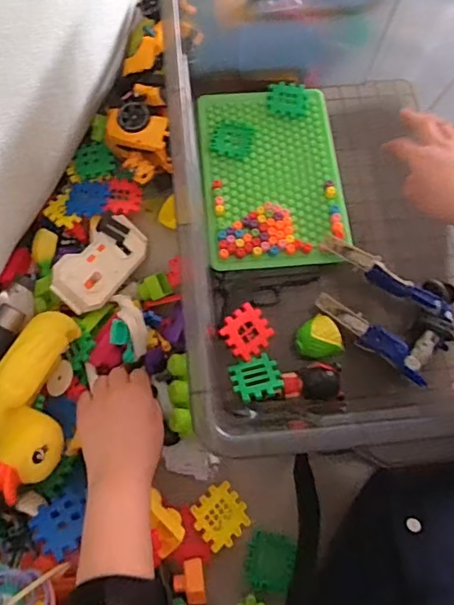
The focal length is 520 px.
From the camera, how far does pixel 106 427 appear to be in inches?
19.34

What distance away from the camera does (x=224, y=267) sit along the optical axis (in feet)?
2.054

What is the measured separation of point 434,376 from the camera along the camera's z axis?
0.639 m

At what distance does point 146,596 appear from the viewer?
411 millimetres

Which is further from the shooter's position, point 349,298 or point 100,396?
point 349,298

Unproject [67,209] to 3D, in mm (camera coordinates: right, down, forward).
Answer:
(-202, -120, 640)

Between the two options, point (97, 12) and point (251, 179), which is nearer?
point (97, 12)

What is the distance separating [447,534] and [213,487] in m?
0.227

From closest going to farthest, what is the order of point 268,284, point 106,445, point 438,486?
point 106,445, point 438,486, point 268,284

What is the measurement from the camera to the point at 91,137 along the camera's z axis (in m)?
0.671

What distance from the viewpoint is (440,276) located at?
0.651 meters

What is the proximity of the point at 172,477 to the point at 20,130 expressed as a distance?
392 mm

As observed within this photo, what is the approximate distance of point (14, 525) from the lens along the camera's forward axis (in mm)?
542

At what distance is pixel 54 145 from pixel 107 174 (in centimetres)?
11.8

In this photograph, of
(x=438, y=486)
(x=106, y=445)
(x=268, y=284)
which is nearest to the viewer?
(x=106, y=445)

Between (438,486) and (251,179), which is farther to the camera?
(251,179)

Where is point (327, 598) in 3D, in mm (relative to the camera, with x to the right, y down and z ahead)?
(84, 245, 501)

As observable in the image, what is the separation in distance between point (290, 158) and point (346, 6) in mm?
205

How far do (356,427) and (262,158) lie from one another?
38.1 cm

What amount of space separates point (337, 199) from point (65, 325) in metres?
0.358

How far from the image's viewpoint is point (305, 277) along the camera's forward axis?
64.0 cm

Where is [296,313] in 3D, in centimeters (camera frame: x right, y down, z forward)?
(8.3, 0.8, 65.1)

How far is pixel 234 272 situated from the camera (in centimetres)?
62.9
